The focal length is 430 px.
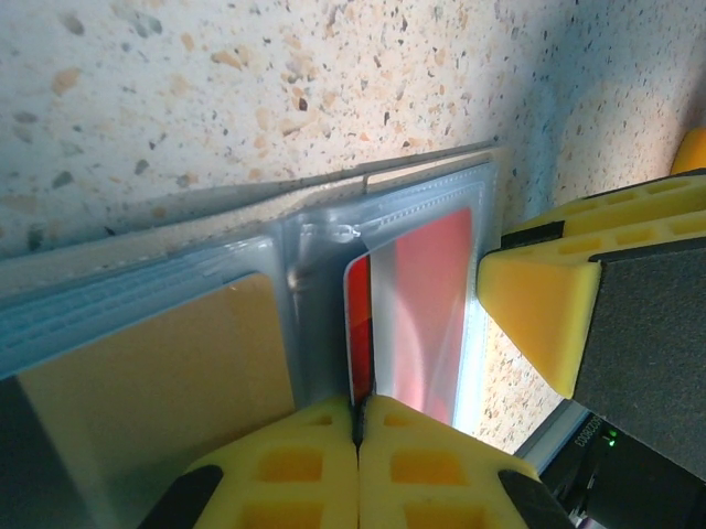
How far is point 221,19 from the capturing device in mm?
63

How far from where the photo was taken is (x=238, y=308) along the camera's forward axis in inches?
2.86

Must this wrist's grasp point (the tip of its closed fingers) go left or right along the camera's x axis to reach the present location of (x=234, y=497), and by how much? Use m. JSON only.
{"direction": "left", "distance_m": 0.017}

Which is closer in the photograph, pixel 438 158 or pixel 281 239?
pixel 281 239

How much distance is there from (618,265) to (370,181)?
0.181 ft

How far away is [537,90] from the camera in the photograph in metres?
0.132

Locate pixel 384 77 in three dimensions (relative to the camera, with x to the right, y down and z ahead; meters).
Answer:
(0.006, -0.038, 0.088)

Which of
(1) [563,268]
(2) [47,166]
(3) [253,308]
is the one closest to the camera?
(2) [47,166]

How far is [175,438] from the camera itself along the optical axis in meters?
0.069

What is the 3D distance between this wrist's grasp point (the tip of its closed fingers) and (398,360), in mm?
22

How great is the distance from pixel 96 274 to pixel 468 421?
0.141 metres

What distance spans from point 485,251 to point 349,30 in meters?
0.077

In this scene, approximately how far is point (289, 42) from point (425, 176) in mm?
47

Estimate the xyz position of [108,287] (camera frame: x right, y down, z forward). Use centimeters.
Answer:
(-3.4, 0.3, 6.0)

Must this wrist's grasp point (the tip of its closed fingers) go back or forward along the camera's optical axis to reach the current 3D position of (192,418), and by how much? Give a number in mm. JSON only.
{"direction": "back", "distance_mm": 23}

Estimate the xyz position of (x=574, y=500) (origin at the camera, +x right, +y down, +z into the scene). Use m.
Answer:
(0.147, 0.158, 0.283)

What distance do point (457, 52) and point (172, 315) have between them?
8.6 centimetres

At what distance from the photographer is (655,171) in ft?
0.814

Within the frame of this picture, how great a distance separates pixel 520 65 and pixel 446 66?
35 millimetres

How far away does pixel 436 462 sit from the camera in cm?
6.9

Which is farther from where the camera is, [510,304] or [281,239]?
[510,304]

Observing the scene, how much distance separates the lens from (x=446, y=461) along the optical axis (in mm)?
68

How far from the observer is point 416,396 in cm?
12.2

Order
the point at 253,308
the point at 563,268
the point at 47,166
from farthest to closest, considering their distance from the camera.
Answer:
the point at 563,268
the point at 253,308
the point at 47,166

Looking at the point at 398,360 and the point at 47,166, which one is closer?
the point at 47,166

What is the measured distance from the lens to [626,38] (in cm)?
16.7

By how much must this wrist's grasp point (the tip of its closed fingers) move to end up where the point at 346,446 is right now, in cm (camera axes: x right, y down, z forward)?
(-0.2, -0.5, -2.5)
